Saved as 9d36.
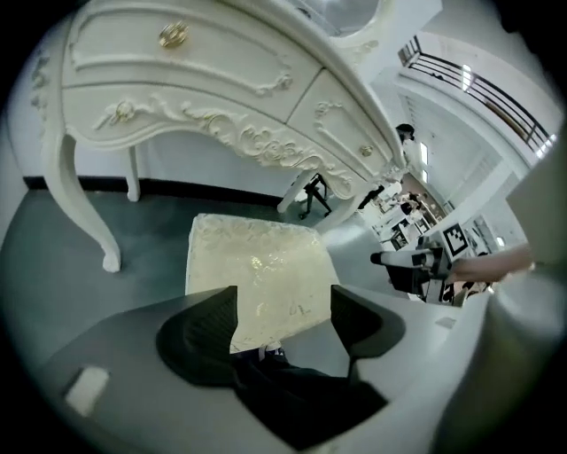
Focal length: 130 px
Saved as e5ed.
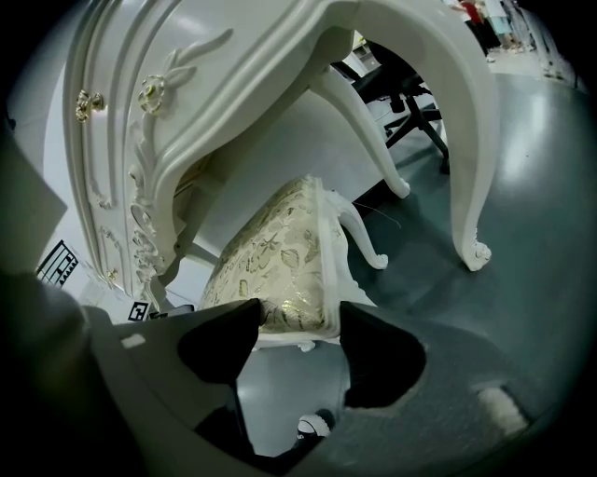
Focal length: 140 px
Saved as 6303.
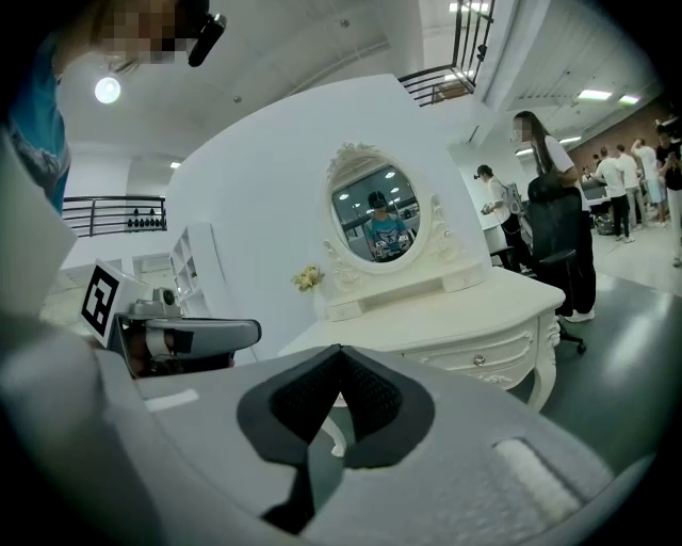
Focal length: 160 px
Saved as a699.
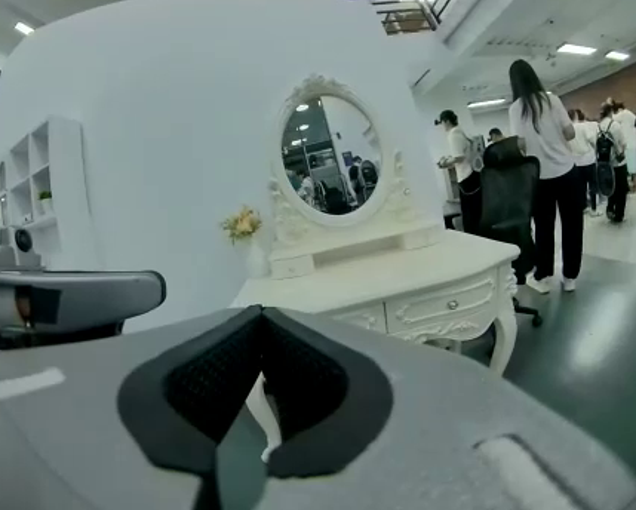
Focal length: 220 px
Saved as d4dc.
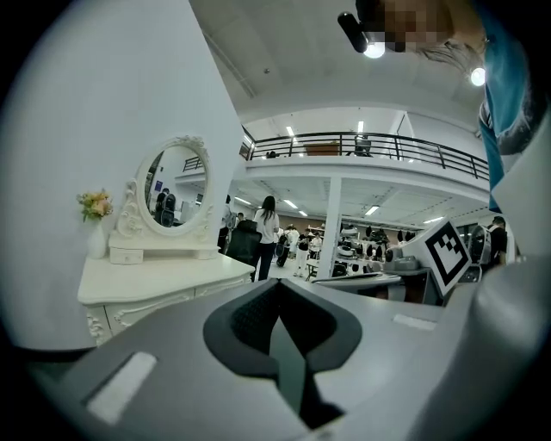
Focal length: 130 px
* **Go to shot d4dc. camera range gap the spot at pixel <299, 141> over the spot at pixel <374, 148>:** 0.69 meters.
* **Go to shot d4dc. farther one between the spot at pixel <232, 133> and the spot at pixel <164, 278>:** The spot at pixel <232, 133>.
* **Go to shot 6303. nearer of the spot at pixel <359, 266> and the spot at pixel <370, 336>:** The spot at pixel <370, 336>.
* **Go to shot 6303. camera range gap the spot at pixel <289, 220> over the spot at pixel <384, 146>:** 0.29 meters.
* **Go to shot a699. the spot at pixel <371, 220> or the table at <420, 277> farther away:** The spot at pixel <371, 220>.
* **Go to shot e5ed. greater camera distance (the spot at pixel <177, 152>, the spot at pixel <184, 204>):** The spot at pixel <184, 204>.
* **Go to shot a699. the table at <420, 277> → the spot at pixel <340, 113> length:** 0.76 meters.
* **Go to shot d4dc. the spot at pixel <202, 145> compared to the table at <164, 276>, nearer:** The table at <164, 276>.
